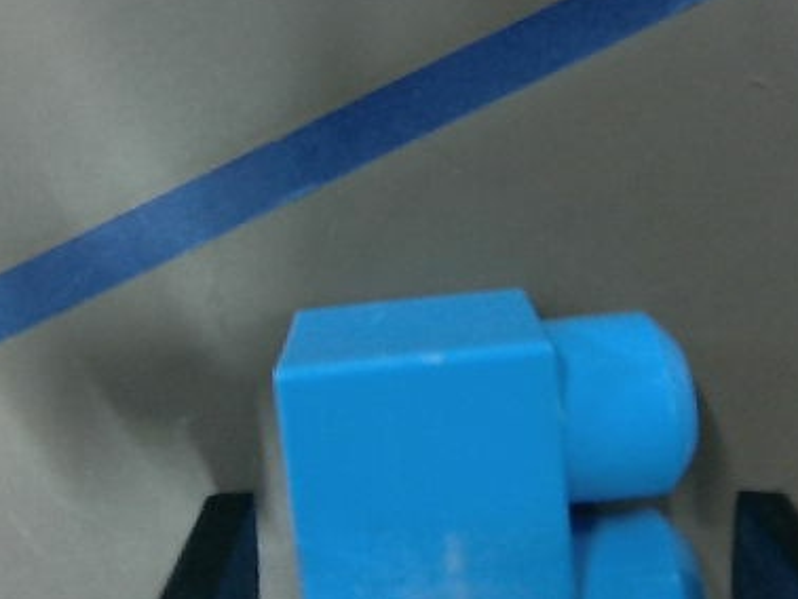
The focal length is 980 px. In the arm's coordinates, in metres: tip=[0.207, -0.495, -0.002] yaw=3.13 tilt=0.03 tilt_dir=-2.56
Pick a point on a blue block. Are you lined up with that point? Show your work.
Blue block: at (448, 424)
Spot straight below the gripper: (503, 527)
Error right in the picture ≈ -0.009 m
Error up in the picture ≈ 0.029 m
Picture right, in the arm's axes = (cos(yaw), sin(yaw)) = (cos(3.13), sin(3.13)) = (-1.000, 0.012)
Picture up, in the arm's axes = (-sin(yaw), cos(yaw)) = (-0.012, -1.000)
Move = error right · picture right + error up · picture up = -0.009 · (-1.000, 0.012) + 0.029 · (-0.012, -1.000) = (0.009, -0.029) m
Target = tip + move = (0.207, -0.495) + (0.009, -0.029) = (0.216, -0.524) m
Length of the move = √(0.009² + (-0.029)²) = 0.030 m
Lined up (within 0.02 m)? 0.030 ≥ 0.02, so no
